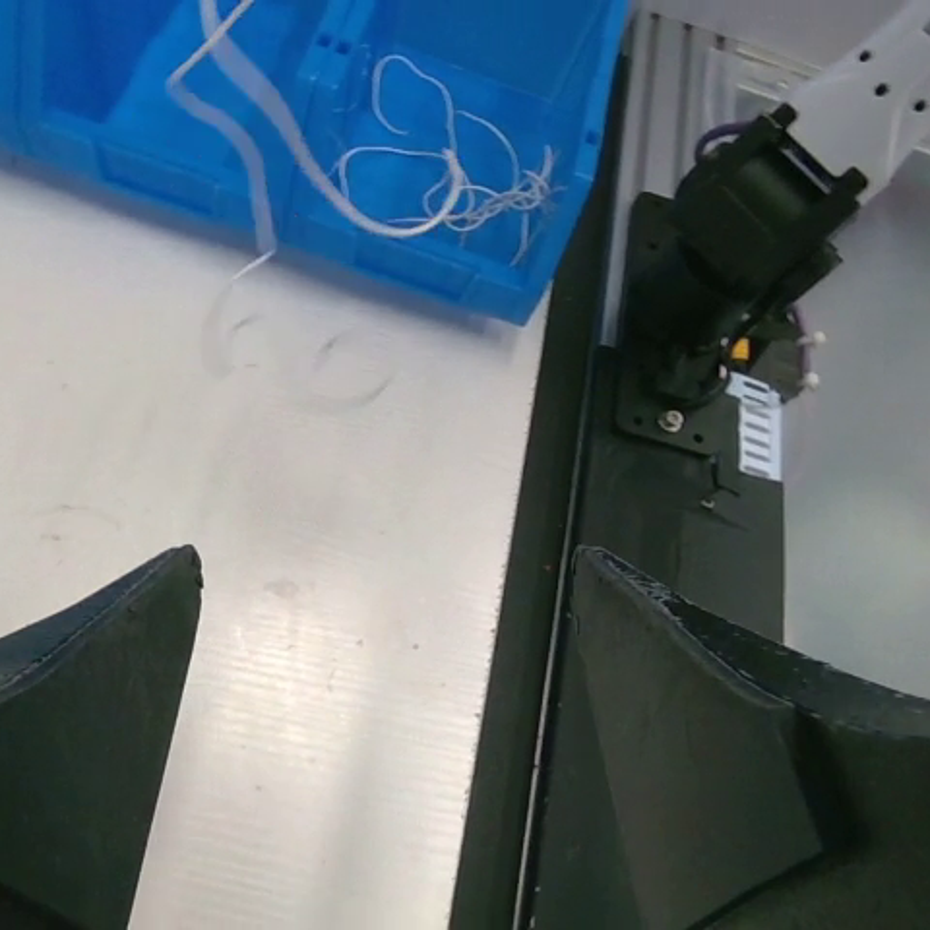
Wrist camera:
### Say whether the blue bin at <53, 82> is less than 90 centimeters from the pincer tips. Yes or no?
yes

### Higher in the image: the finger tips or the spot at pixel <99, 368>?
the spot at pixel <99, 368>

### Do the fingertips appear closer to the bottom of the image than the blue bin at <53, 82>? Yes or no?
yes

